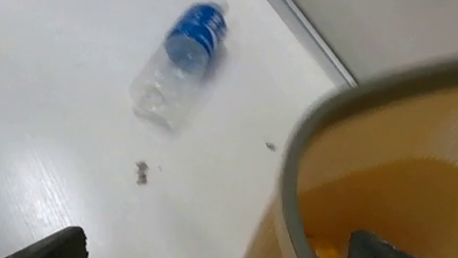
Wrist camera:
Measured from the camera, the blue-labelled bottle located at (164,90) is 592 mm away.
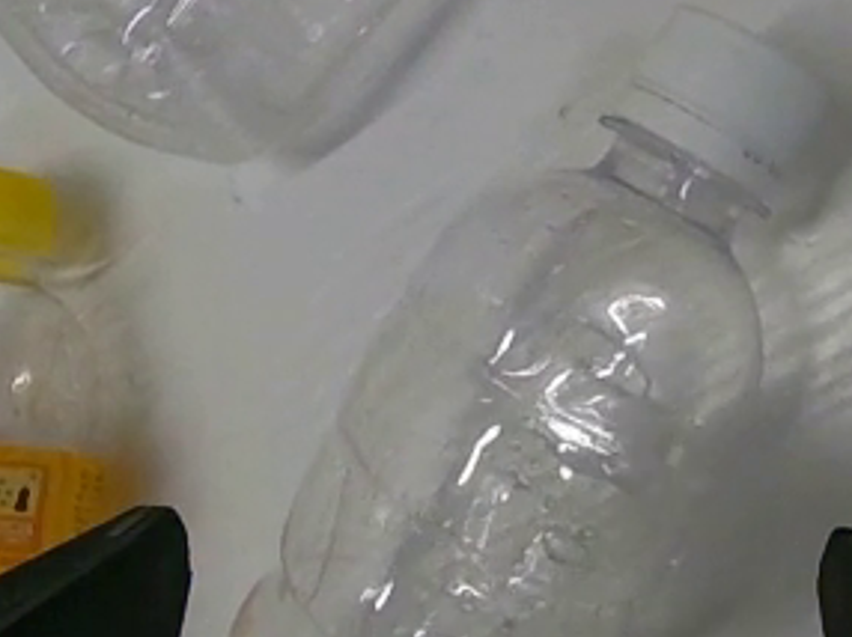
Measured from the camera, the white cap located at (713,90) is 180 mm away.
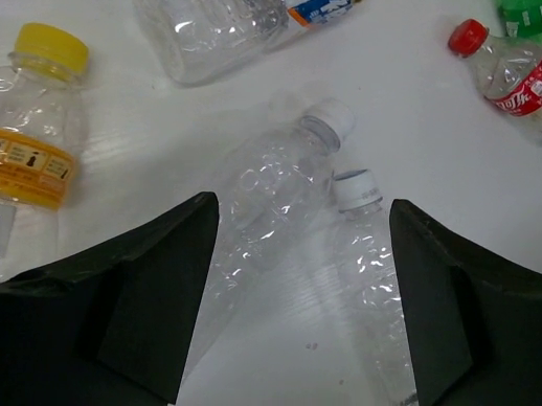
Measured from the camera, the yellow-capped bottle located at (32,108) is 229 mm away.
